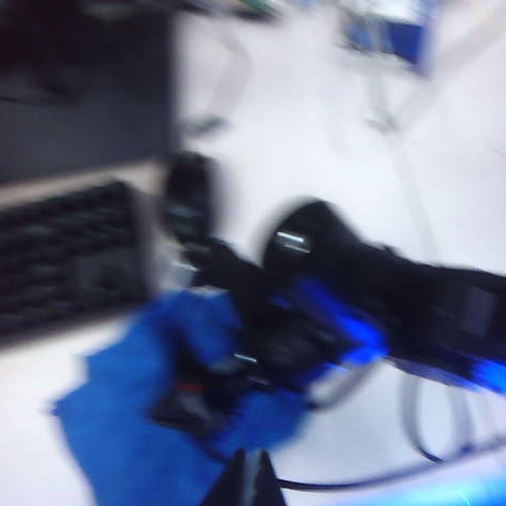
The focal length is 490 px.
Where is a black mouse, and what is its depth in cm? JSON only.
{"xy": [191, 189], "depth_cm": 49.3}
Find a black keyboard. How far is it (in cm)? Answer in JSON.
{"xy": [31, 264], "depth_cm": 47.3}
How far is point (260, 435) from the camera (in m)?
0.418
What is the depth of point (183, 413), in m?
0.334
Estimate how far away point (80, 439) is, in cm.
44.0
